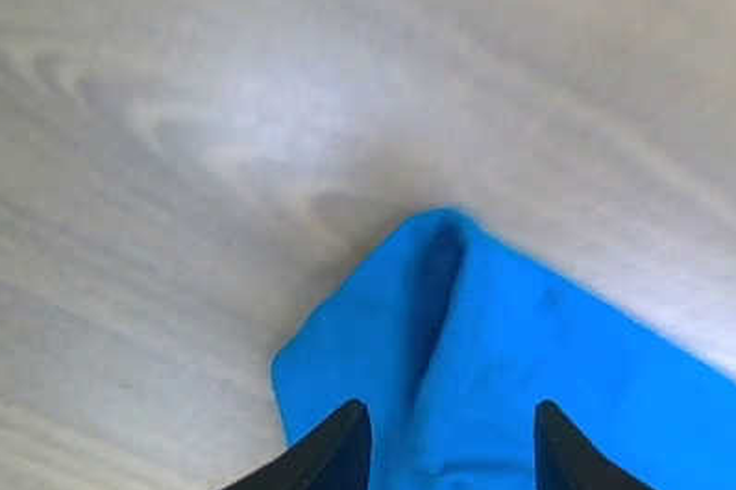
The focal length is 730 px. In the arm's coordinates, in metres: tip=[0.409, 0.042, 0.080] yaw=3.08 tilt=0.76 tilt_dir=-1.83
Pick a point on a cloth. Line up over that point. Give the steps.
Cloth: pixel (450, 330)
Going straight down, the gripper lands at: (419, 352)
Offset right in the image ≈ 0.009 m
Offset up in the image ≈ 0.007 m
Image right, in the arm's axes = (cos(yaw), sin(yaw)) = (cos(3.08), sin(3.08)) = (-0.998, 0.062)
Image up, in the arm's axes = (-sin(yaw), cos(yaw)) = (-0.062, -0.998)
Move = offset right × image right + offset up × image up = 0.009 × (-0.998, 0.062) + 0.007 × (-0.062, -0.998) = (-0.009, -0.006) m
Target = tip + move = (0.409, 0.042) + (-0.009, -0.006) = (0.400, 0.036) m
Distance to move = √((-0.009)² + (-0.006)²) = 0.011 m
Lined up before moving (within 0.02 m)? 0.011 < 0.02, so yes
